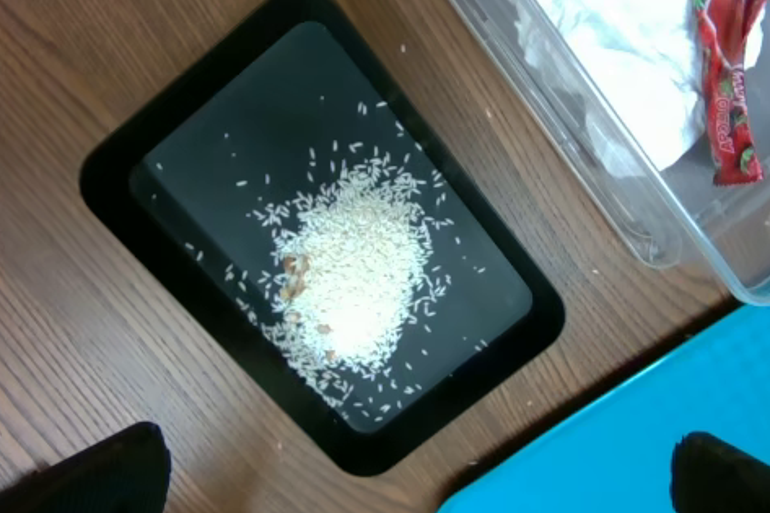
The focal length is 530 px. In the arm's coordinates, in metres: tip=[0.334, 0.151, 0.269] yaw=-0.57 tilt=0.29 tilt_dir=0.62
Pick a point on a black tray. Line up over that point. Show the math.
Black tray: at (264, 101)
Going straight down, the gripper lands at: (380, 238)
Offset right in the image ~ -0.074 m
Offset up in the image ~ 0.090 m
Image right, in the arm's axes = (cos(yaw), sin(yaw)) = (cos(-0.57), sin(-0.57)) = (0.842, -0.540)
Image up, in the arm's axes = (-sin(yaw), cos(yaw)) = (0.540, 0.842)
Move = offset right * image right + offset up * image up = -0.074 * (0.842, -0.540) + 0.090 * (0.540, 0.842) = (-0.014, 0.116) m
Target = tip + move = (0.334, 0.151) + (-0.014, 0.116) = (0.320, 0.267) m
Distance to move = sqrt((-0.014)**2 + 0.116**2) = 0.117 m
Lined up to begin with (within 0.02 m)? 0.117 >= 0.02, so no
